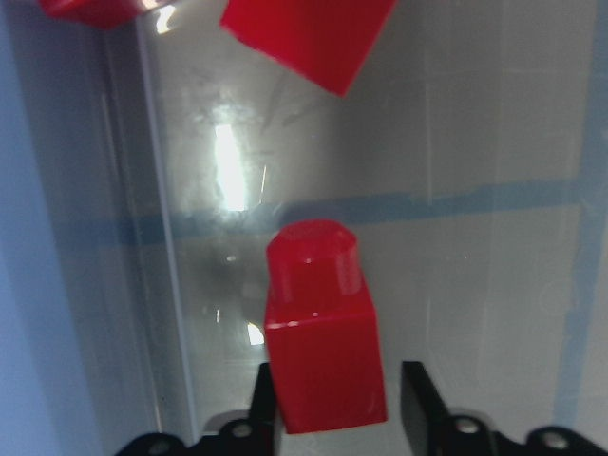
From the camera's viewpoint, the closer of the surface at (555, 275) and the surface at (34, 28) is the surface at (34, 28).
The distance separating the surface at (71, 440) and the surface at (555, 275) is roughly 17.3 centimetres.
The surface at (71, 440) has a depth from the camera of 14.1 centimetres.
